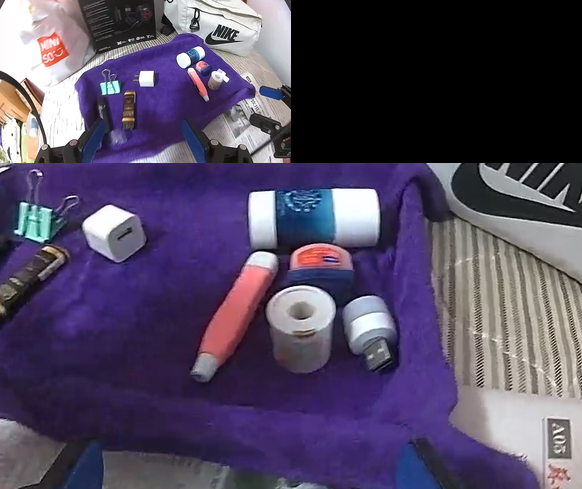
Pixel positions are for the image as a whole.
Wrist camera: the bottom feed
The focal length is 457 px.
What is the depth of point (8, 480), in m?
0.19
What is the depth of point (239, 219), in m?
0.30
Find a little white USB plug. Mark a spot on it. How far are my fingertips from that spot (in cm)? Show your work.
Where the fingertips would meet: at (254, 448), depth ≈ 12.9 cm
Little white USB plug: at (369, 326), depth ≈ 20.5 cm
Ahead = object depth − fingertip depth = 20.5 − 12.9 = 7.6 cm
Right of the fingertips ≈ 5.3 cm
Down from the fingertips ≈ -3.5 cm
Distance = √(ahead² + right² + down²) = √(7.6² + 5.3² + (-3.5)²) = 9.9 cm
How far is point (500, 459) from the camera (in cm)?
14.6
